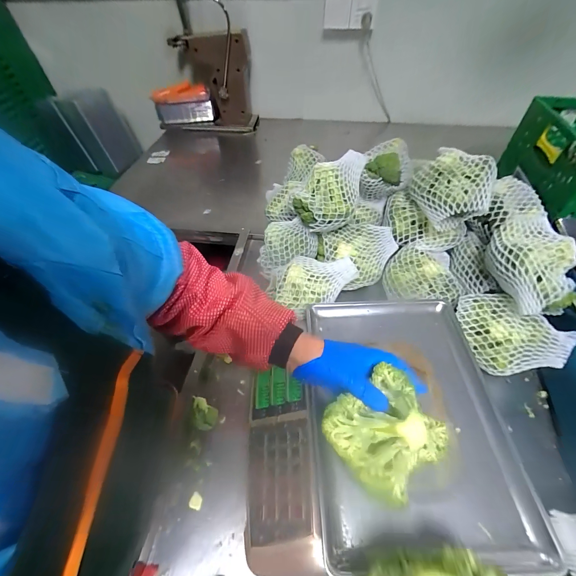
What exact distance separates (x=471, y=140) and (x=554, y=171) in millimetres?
539

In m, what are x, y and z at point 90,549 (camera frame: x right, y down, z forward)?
(-0.254, 0.336, 0.372)

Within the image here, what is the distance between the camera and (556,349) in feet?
1.470

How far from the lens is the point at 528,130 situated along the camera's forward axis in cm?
72.2

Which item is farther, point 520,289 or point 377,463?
point 520,289

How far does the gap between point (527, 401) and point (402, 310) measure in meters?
0.274

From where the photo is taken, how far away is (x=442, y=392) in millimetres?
415

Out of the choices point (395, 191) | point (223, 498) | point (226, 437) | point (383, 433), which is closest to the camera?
point (383, 433)

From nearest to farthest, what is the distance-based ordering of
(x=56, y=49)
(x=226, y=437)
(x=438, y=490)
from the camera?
(x=438, y=490)
(x=226, y=437)
(x=56, y=49)

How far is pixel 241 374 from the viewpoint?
540 millimetres

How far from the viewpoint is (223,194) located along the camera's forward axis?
4.023 feet

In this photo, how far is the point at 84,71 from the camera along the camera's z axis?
3.879 ft

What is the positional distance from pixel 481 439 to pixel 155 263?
0.455 metres

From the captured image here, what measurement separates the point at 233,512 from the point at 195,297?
33.2 centimetres

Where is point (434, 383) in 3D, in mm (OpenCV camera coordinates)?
(214, 140, 423)

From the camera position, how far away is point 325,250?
0.627 meters

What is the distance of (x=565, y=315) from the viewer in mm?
469

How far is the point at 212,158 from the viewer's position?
122.1cm

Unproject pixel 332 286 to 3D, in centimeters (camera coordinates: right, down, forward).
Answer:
(8.7, -0.2, 55.9)

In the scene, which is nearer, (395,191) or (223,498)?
(223,498)

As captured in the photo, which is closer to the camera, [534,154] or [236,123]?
[534,154]

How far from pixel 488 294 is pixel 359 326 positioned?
249 mm

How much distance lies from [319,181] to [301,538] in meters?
0.556
